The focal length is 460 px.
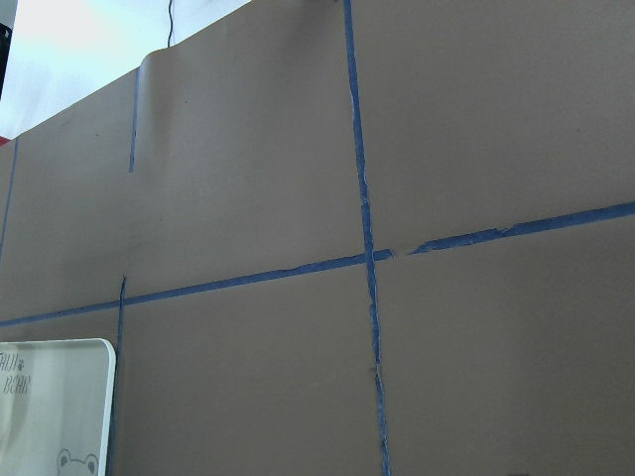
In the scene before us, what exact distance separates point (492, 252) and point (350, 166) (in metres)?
0.18

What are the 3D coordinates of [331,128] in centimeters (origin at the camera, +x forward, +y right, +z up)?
(52.6, 1.5, 12.4)

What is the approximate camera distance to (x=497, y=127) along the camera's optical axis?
423mm

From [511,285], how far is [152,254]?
0.48m

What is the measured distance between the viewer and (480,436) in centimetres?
37.5

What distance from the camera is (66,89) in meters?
1.10

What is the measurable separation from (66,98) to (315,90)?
32.04 inches

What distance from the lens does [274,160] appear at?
564mm

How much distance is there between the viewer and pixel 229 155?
2.002ft

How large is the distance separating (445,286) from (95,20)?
110.3 cm

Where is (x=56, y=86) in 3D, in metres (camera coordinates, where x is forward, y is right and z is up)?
(1.133, -0.650, 0.371)

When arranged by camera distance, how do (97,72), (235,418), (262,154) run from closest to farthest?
(235,418) < (262,154) < (97,72)

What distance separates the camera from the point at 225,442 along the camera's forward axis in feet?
1.68

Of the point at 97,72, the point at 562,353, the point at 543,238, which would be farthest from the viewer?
the point at 97,72

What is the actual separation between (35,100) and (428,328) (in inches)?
47.77

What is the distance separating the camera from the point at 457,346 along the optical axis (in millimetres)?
401

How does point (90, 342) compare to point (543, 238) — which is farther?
point (90, 342)

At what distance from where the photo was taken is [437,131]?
455 mm

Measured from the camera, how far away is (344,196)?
497mm

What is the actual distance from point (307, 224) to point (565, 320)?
271 millimetres

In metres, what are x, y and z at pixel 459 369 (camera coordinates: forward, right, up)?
(0.395, 0.122, -0.115)

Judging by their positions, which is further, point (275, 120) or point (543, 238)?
point (275, 120)

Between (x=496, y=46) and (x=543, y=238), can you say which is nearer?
(x=543, y=238)
